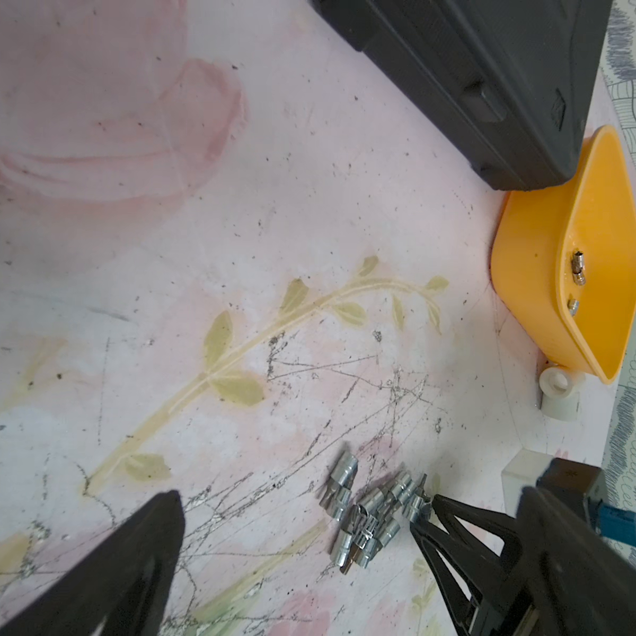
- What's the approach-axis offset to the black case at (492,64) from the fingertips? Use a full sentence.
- The approach-axis offset between the TCP and the black case at (492,64) is 15.5 cm.
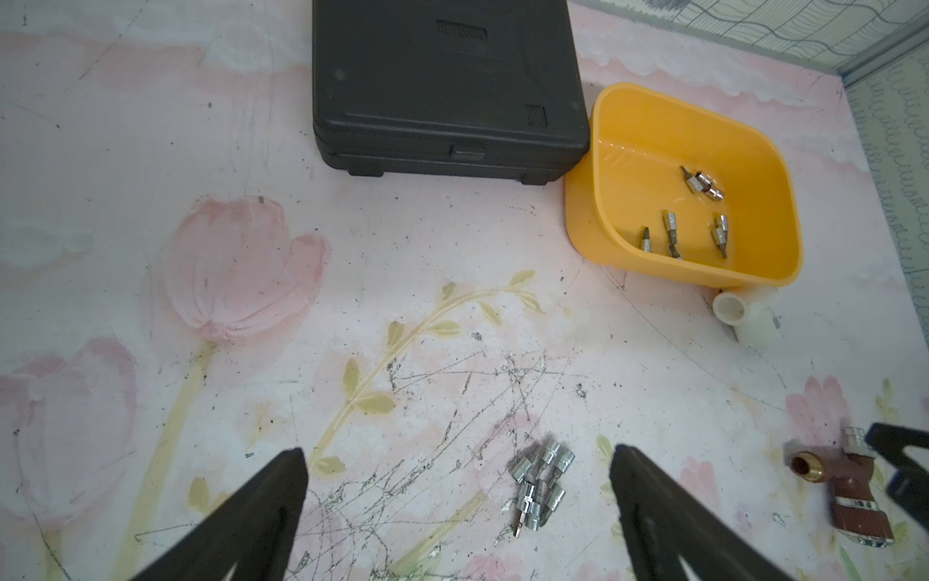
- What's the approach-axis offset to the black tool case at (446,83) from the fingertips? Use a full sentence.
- The approach-axis offset between the TCP and the black tool case at (446,83) is 23.0 cm.
